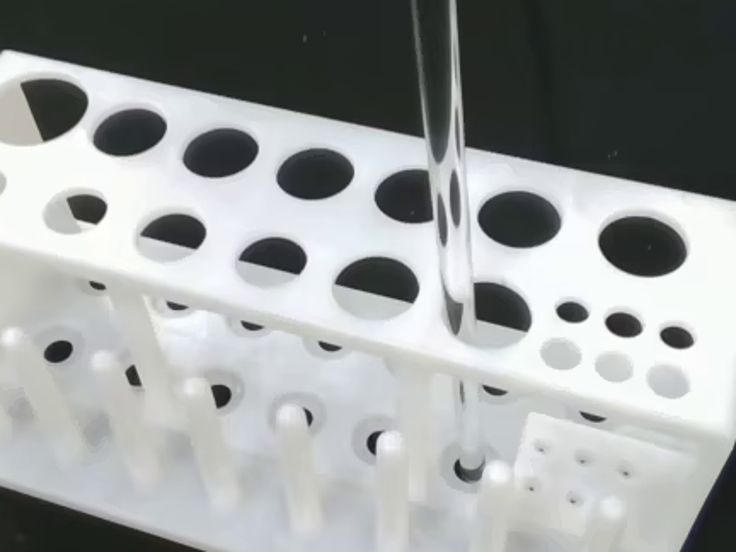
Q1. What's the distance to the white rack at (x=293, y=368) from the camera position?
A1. 34.4 cm.

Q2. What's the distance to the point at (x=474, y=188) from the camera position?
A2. 28.1 cm.

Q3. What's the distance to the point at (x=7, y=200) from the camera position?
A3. 28.1 cm.

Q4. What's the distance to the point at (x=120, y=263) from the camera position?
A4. 26.6 cm.

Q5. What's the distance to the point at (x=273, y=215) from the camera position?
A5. 27.5 cm.

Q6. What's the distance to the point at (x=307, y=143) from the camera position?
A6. 29.1 cm.

